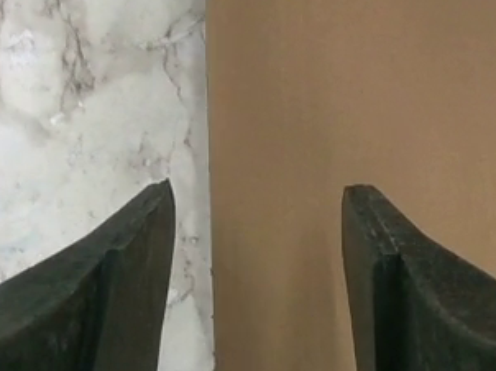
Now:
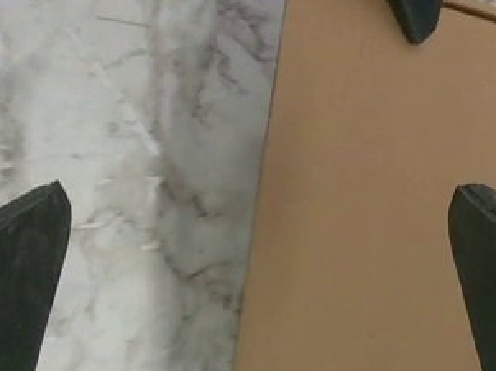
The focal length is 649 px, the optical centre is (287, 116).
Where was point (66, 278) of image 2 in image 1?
[152, 108]
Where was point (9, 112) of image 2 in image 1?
out of view
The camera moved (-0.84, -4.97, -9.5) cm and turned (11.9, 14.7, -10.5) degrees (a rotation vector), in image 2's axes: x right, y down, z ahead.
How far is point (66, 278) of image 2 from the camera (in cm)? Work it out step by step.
Match in image 1: (152, 108)
Lens distortion: small
Without the rotation = (152, 108) rotated by (-11.9, -14.7, 10.5) degrees = (-48, 206)
Parallax in x = -48 - 66 = -114 px
Pixels from centre = -48 - 287 = -335 px
Depth = (focal length * move right - pixels from centre * move ahead) / parallax = (649 * (-0.84) - (-335) * (-9.5)) / (-114) = (-545.16 - 3182.5) / (-114) = -3727.66 / (-114) = 32.7 cm
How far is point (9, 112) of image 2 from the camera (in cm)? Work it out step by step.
Match in image 1: out of view, so can't triangulate
Depth by eye ~ 34.3 cm
